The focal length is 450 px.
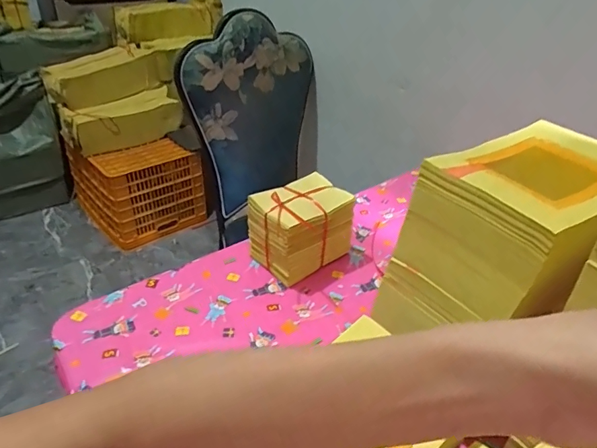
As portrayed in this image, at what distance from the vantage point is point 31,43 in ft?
7.68

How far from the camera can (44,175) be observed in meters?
2.14

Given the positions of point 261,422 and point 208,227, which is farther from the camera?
point 208,227

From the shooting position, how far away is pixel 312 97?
4.808 ft

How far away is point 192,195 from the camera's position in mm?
2052

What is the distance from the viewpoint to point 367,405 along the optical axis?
0.660ft

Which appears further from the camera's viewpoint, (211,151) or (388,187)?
(211,151)

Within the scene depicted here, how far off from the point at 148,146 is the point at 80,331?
1451 mm

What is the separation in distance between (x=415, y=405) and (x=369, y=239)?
29.05 inches

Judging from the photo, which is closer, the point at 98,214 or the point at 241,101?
the point at 241,101

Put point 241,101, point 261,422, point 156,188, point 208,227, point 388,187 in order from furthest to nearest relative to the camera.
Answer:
1. point 208,227
2. point 156,188
3. point 241,101
4. point 388,187
5. point 261,422

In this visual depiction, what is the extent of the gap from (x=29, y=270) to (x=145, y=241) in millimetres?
471

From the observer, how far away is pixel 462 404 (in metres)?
0.18

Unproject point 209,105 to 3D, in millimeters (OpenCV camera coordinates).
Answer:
(-255, -340, 1300)

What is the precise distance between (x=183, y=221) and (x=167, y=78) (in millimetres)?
683

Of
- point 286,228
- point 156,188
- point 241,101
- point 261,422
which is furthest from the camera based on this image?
point 156,188

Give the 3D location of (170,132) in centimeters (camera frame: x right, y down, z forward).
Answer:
(-57.3, -40.7, 203.0)

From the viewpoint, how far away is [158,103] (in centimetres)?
194.2

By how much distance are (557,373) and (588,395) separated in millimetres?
12

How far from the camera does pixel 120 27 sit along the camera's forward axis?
2189 millimetres

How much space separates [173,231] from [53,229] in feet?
2.12

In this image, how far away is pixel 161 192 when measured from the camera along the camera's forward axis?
77.44 inches

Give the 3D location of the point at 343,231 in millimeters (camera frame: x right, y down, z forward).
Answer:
(81, 13, 826)
